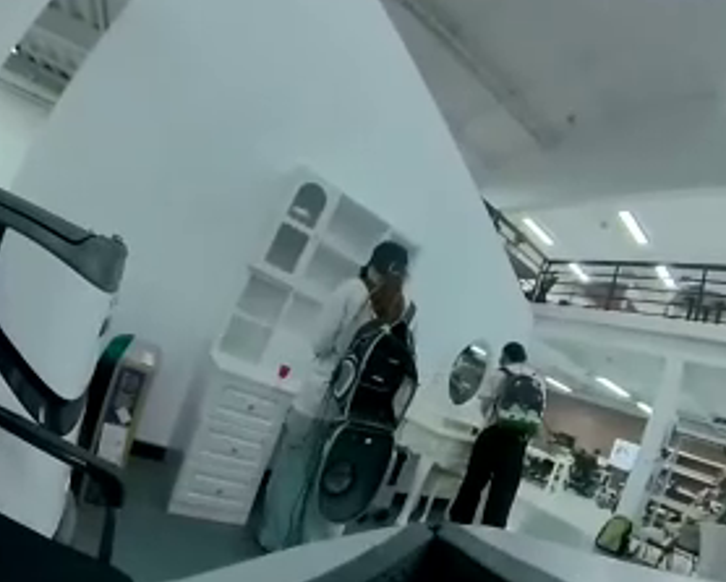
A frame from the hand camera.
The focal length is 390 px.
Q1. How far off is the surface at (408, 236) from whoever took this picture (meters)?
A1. About 2.540 meters.

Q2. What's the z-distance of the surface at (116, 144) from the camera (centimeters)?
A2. About 189.3 centimeters.

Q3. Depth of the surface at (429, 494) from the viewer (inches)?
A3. About 102.7 inches.

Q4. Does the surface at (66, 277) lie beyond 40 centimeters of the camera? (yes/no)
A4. Yes.

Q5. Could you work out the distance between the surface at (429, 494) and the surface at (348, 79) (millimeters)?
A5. About 2935 millimeters.

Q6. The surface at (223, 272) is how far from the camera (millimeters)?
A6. About 2185 millimeters.

